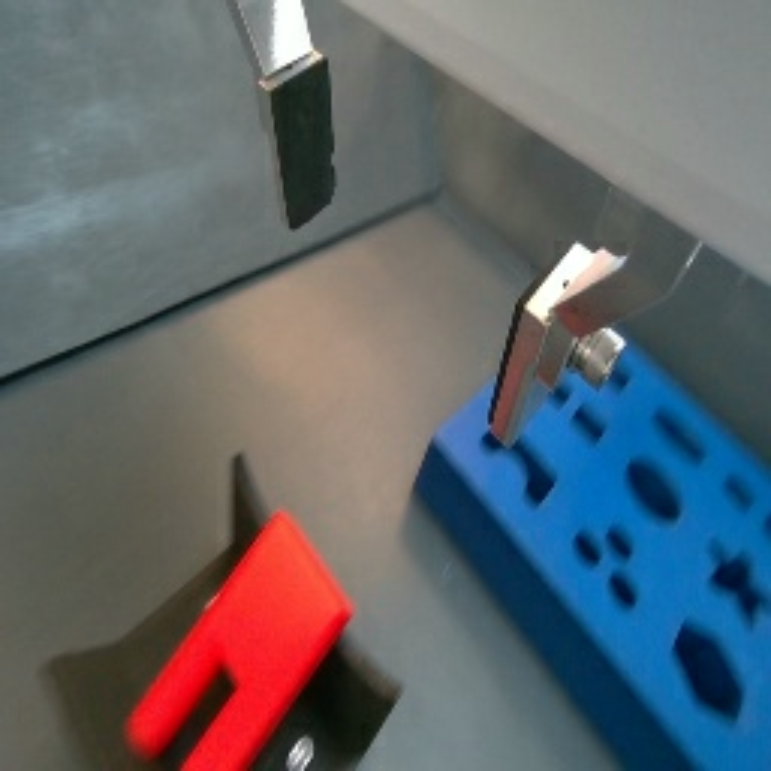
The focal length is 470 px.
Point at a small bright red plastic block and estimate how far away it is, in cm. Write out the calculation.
Location: (278, 612)
Endpoints: (199, 624), (297, 694)
Size in pixels = √((297 - 199)² + (694 - 624)²) = 120 px
Physical size ≈ 5.3 cm
Depth = focal length · physical size / size in pixels = 470 · 5.3 / 120 = 20.8 cm
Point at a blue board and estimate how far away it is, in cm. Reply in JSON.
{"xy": [624, 531], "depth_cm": 31.4}
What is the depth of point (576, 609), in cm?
27.4
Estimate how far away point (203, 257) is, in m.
0.402
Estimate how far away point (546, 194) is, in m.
0.524
